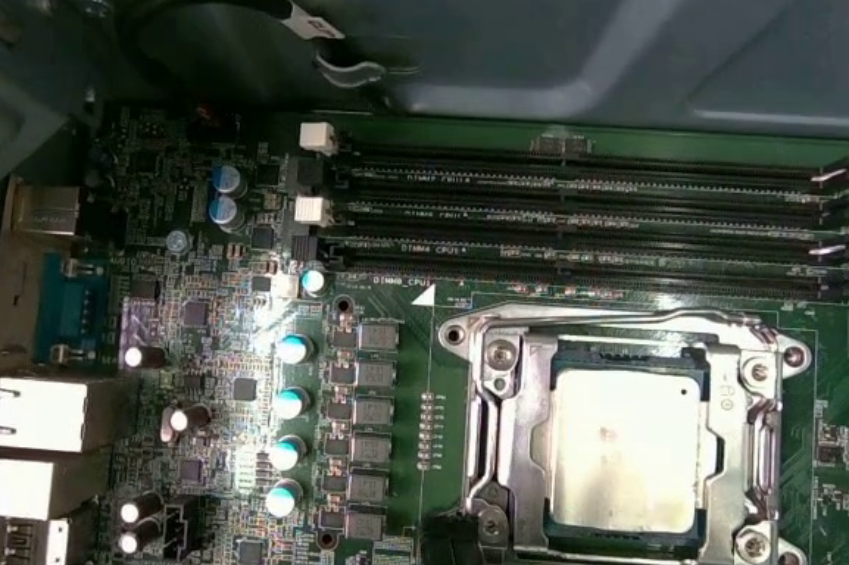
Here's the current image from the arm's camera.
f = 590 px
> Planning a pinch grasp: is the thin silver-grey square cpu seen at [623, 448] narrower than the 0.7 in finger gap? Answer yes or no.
no
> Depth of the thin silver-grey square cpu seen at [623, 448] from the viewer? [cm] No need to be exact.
15
